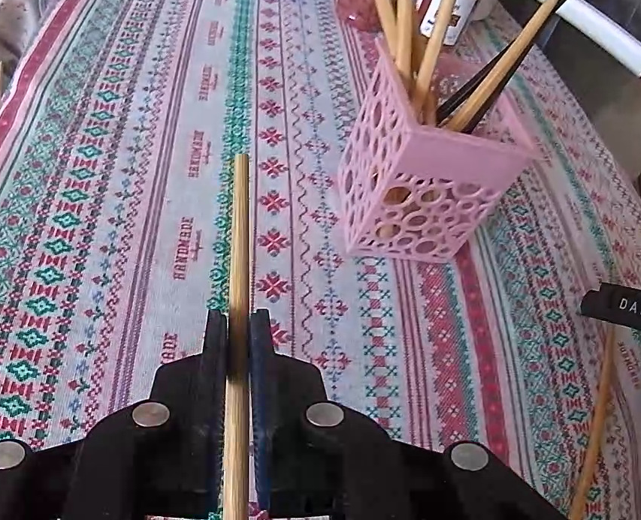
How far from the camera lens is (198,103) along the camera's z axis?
303mm

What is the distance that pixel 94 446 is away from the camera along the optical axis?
0.203ft

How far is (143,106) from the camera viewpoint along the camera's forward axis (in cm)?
28.8

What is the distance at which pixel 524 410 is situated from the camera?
9.66 inches

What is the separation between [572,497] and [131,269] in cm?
28.4

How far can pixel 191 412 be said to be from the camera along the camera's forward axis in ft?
0.25

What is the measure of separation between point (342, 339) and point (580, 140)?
1.236 ft

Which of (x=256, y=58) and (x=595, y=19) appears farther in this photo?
(x=595, y=19)

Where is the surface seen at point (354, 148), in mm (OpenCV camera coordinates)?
(21, -67, 276)

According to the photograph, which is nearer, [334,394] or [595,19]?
[334,394]

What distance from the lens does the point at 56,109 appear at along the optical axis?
265 millimetres

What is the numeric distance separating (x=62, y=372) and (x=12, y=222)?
9.4 cm

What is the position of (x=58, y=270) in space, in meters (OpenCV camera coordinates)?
(-0.133, 0.008, 0.211)

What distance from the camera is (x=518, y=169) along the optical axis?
0.703 ft

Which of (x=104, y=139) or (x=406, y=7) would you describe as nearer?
(x=406, y=7)

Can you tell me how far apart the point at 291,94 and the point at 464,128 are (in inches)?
5.94

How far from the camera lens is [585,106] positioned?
1037mm

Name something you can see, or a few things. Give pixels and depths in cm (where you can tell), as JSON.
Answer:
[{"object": "wooden chopstick", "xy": [237, 238]}, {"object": "patterned tablecloth", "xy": [122, 185], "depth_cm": 25.0}, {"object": "pink perforated basket", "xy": [423, 185], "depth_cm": 22.4}]
